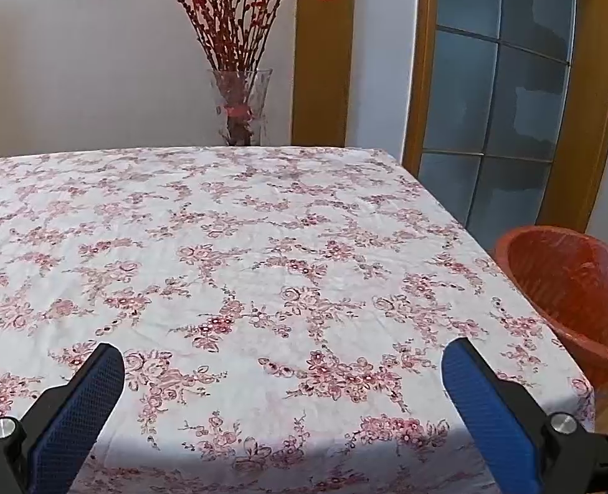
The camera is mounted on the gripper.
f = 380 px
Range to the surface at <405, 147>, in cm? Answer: Its depth is about 116.1 cm.
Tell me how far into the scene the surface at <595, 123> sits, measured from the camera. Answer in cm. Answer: It's 126.1 cm away.
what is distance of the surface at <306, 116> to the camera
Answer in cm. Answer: Around 106.8 cm.
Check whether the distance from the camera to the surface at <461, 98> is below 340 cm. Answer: Yes
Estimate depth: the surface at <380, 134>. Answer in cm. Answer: It's roughly 113.9 cm from the lens.
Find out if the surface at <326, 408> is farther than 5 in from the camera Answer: Yes
